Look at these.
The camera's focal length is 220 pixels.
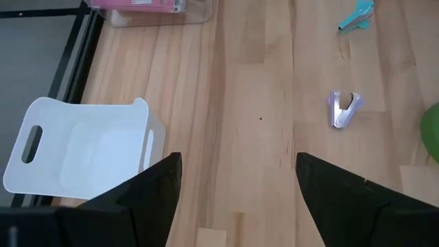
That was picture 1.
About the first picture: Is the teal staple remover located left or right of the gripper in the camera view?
Right.

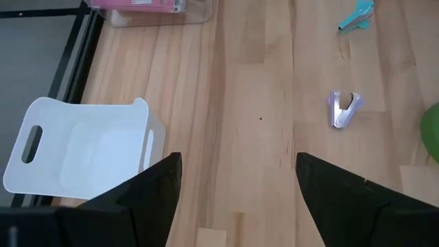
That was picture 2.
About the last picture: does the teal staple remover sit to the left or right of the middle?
Right.

